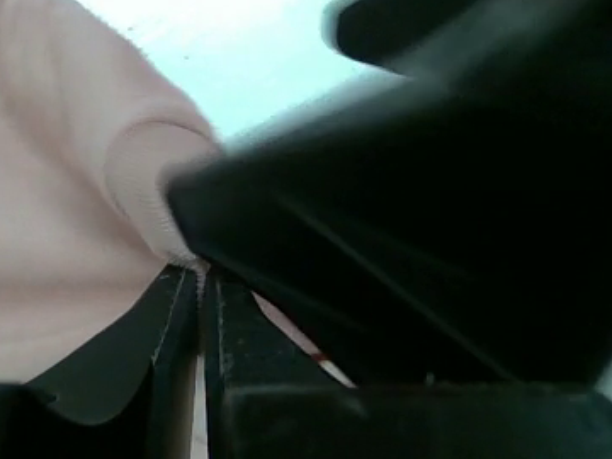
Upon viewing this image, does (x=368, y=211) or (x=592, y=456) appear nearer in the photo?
(x=592, y=456)

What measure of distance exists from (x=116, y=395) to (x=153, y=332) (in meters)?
0.024

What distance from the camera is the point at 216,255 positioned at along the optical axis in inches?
4.81

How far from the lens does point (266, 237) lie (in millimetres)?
113

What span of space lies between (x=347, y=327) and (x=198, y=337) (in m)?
0.030

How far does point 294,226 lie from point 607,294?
0.149ft

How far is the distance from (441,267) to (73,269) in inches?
7.52

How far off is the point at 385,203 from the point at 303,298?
26 millimetres

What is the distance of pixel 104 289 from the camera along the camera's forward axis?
0.857ft

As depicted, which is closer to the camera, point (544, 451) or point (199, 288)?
point (544, 451)

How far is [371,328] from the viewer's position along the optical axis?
0.112 metres

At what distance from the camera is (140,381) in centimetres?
8.0

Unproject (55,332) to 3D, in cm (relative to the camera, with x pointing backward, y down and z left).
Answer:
(-25.7, 4.1, 10.0)

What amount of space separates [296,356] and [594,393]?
58 mm

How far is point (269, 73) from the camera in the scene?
31.0 centimetres

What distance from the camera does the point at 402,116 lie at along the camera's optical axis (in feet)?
0.292

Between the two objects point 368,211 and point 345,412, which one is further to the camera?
point 368,211

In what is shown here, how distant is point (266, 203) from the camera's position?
0.358 ft

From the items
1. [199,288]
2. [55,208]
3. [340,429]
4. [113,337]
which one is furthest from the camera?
[55,208]

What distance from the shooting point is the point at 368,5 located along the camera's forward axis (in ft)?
0.562

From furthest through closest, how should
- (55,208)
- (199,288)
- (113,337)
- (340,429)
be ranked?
(55,208), (199,288), (113,337), (340,429)

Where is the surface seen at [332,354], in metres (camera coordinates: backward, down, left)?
(-0.116, 0.021, -0.004)

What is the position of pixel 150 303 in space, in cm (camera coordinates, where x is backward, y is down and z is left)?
(-11.2, 1.3, 2.7)
